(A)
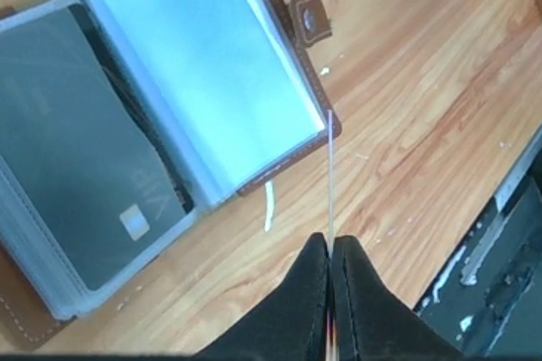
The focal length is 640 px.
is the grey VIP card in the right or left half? left
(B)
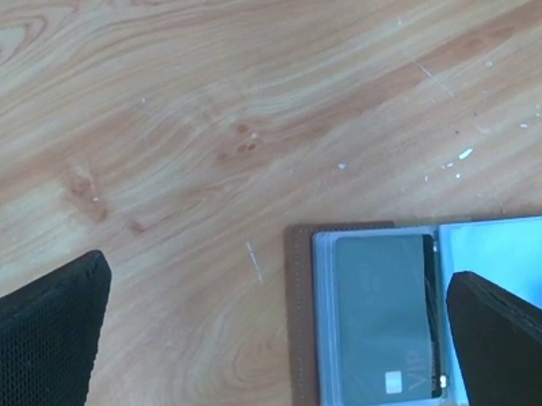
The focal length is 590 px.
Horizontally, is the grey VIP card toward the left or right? right
